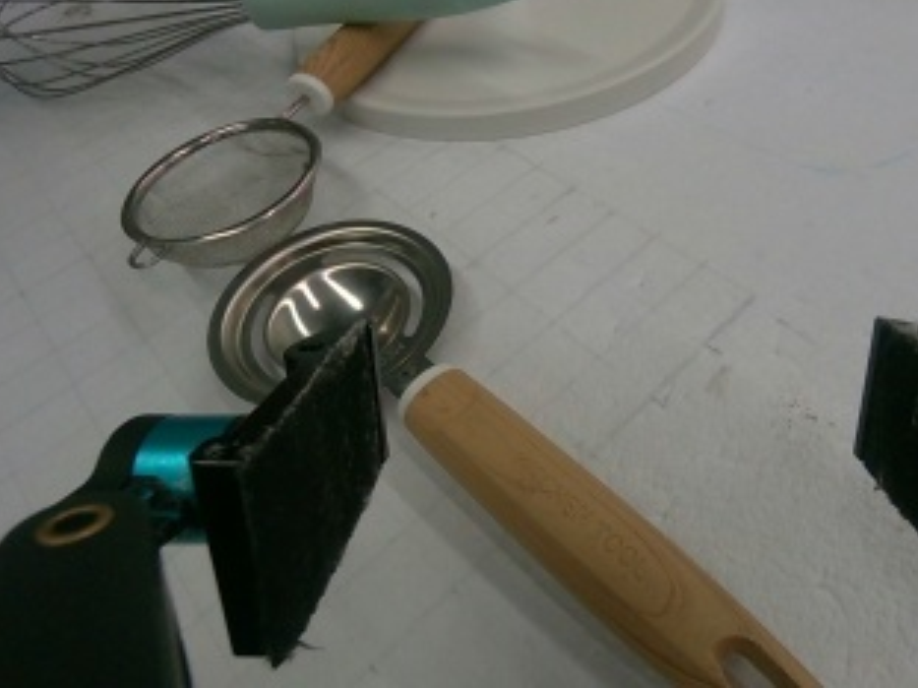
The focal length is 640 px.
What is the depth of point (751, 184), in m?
0.224
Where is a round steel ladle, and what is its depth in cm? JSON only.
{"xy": [352, 270], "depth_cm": 20.3}
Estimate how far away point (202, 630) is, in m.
0.151
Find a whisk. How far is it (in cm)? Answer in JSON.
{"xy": [66, 31], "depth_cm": 36.1}
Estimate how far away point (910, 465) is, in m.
0.086
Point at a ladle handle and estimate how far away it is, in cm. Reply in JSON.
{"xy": [618, 562], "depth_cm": 13.4}
